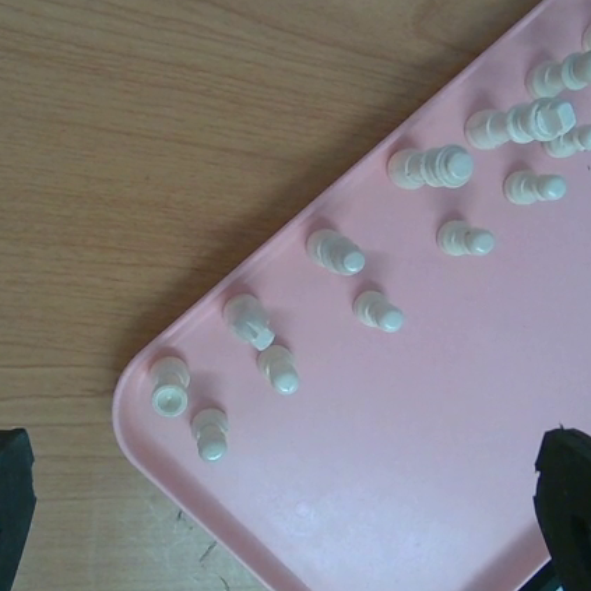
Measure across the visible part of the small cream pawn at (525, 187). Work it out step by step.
True size ≈ 2.8 cm
Edges: (503, 187), (566, 187)
Size in pixels = 566 − 503 = 63 px
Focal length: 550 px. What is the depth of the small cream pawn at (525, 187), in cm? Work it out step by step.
Depth = focal length × true size ÷ size in pixels = 550 × 2.8 ÷ 63 = 24.4 cm
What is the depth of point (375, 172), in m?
0.241
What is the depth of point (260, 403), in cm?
24.5
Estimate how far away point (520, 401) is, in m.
0.274
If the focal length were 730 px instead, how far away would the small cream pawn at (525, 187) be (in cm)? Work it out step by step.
Depth = focal length × true size ÷ size in pixels = 730 × 2.8 ÷ 63 = 32.4 cm
